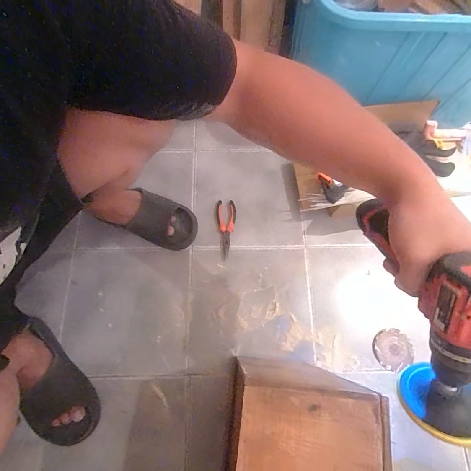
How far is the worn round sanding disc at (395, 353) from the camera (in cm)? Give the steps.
Edges: (393, 328), (393, 372)
Actual size across the line of sight ~ 10.5 cm
Apparent size = 372 - 328 = 44 px
Focal length ~ 280 px
Depth = focal length * actual size / apparent size = 280 * 10.5 / 44 = 66.8 cm
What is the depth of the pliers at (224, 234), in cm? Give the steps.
Edges: (227, 203), (227, 259)
Actual size across the line of sight ~ 15.0 cm
Apparent size = 259 - 203 = 56 px
Depth = focal length * actual size / apparent size = 280 * 15.0 / 56 = 75.0 cm
